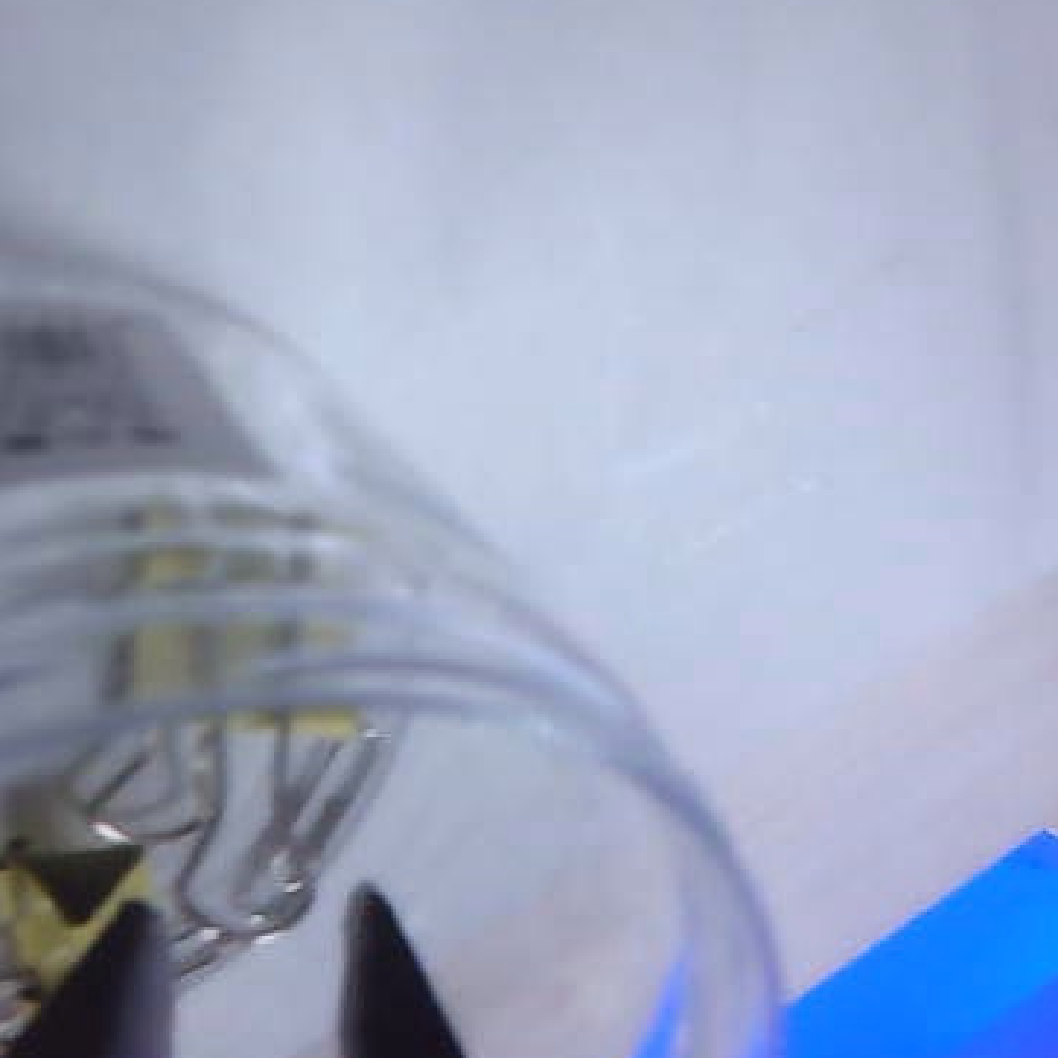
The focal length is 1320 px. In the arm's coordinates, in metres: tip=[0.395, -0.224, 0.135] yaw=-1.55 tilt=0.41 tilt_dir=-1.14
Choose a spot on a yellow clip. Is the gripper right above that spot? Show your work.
Yellow clip: pixel (59, 904)
Going straight down, the gripper lands at: (149, 660)
Error right in the picture ≈ -0.011 m
Error up in the picture ≈ -0.025 m
Picture right, in the arm's axes = (cos(yaw), sin(yaw)) = (cos(-1.55), sin(-1.55)) = (0.021, -1.000)
Picture up, in the arm's axes = (-sin(yaw), cos(yaw)) = (1.000, 0.021)
Move = error right * picture right + error up * picture up = -0.011 * (0.021, -1.000) + (-0.025) * (1.000, 0.021) = (-0.025, 0.010) m
Goal = tip + move = (0.395, -0.224) + (-0.025, 0.010) = (0.370, -0.214) m
Distance to move = sqrt((-0.025)^2 + 0.010^2) = 0.027 m
Lined up (within 0.02 m)? 0.027 >= 0.02, so no
